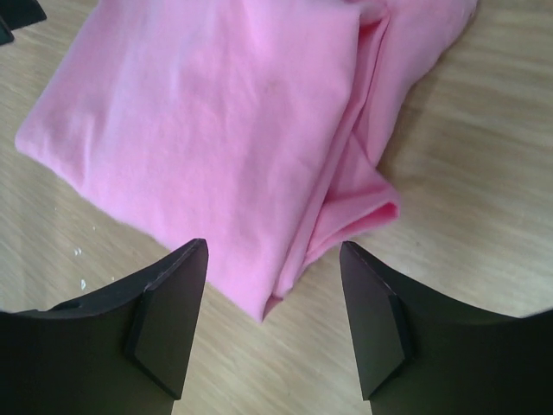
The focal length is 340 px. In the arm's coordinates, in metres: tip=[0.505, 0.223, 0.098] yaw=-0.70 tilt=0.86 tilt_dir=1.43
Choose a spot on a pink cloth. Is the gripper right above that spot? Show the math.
Pink cloth: pixel (229, 123)
Going straight down, the gripper lands at: (313, 228)
Gap right in the picture ≈ -0.048 m
Gap up in the picture ≈ 0.057 m
Picture right, in the arm's axes = (cos(yaw), sin(yaw)) = (cos(-0.70), sin(-0.70)) = (0.765, -0.644)
Picture up, in the arm's axes = (-sin(yaw), cos(yaw)) = (0.644, 0.765)
Move = gap right × picture right + gap up × picture up = -0.048 × (0.765, -0.644) + 0.057 × (0.644, 0.765) = (0.000, 0.075) m
New position = tip + move = (0.505, 0.223) + (0.000, 0.075) = (0.505, 0.298) m
Length of the move = √(0.000² + 0.075²) = 0.075 m
Lined up (within 0.02 m)? 0.075 ≥ 0.02, so no
